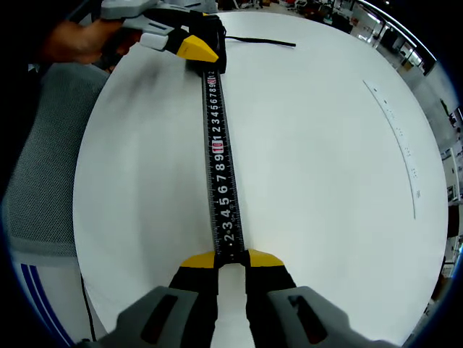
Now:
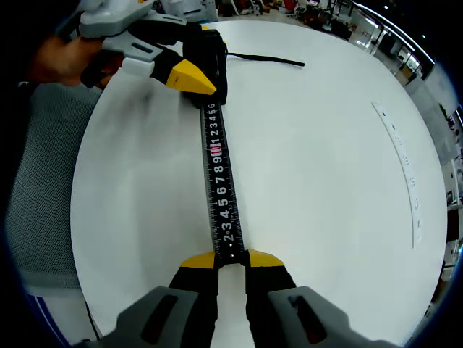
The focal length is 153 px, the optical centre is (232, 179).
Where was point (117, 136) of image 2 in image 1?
[125, 108]
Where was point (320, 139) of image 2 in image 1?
[312, 102]
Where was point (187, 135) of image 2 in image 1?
[190, 99]
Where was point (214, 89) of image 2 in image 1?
[217, 57]
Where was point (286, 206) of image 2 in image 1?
[282, 154]
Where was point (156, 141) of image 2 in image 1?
[163, 106]
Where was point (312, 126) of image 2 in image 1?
[304, 92]
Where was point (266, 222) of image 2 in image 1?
[264, 168]
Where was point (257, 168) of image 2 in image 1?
[253, 122]
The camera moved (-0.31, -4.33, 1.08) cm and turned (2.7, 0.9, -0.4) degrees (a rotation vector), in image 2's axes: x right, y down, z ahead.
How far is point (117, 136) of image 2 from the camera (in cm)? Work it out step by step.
Match in image 1: (125, 108)
Lens distortion: too large to triangulate
Estimated depth ≈ 17.2 cm
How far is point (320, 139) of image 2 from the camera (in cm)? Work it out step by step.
Match in image 1: (312, 102)
Lens distortion: too large to triangulate
Estimated depth ≈ 15.7 cm
